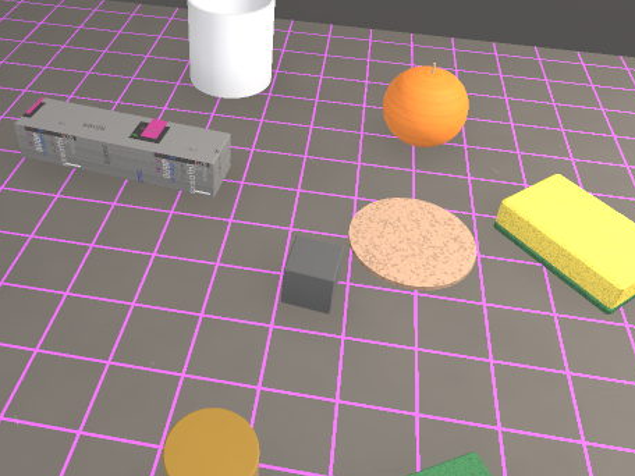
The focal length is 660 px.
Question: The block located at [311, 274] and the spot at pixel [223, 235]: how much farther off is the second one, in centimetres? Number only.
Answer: 7.0

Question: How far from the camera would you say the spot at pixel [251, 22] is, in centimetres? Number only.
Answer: 62.8

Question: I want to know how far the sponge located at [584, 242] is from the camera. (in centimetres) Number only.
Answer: 52.0

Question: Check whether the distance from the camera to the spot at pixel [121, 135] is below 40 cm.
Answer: no

